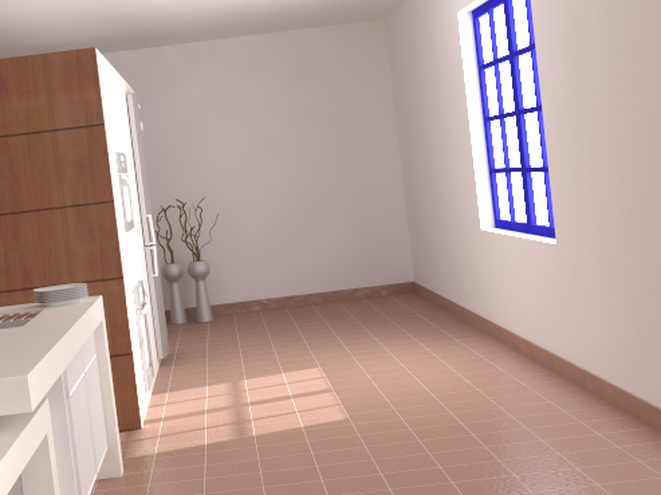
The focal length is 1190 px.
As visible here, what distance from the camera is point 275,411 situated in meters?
6.29

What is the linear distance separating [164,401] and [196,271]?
361cm

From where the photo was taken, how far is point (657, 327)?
503 cm

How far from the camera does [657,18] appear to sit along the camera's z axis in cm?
462

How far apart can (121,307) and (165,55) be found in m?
5.04

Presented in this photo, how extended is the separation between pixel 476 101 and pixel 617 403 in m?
2.90

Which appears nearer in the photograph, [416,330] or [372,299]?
[416,330]

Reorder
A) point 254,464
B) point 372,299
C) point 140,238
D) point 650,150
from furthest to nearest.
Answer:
point 372,299 → point 140,238 → point 254,464 → point 650,150

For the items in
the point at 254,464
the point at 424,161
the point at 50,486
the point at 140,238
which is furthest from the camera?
the point at 424,161

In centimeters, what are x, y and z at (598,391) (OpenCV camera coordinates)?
(127, 68, 588)

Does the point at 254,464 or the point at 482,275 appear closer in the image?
the point at 254,464

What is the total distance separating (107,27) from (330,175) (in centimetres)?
277

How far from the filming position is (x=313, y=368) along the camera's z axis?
24.6 ft

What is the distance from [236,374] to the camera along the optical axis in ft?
24.7

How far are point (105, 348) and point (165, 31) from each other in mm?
5057

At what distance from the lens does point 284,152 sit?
10855 millimetres

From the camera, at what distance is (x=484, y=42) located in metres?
7.95

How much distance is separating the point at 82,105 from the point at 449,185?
11.7 feet

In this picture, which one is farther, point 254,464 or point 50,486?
point 254,464

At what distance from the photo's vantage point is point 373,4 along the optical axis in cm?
974

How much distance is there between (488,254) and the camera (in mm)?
7888

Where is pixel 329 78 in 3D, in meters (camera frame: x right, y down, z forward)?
(-0.02, -1.53, 10.85)

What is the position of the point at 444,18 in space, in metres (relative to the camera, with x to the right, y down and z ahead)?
(0.78, -1.58, 8.34)
